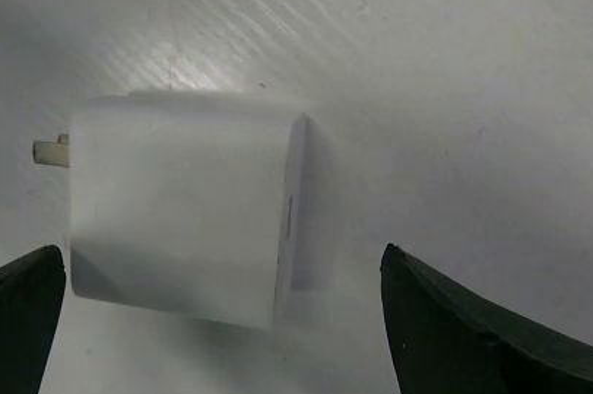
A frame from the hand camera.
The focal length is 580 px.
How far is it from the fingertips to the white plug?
1.6 cm
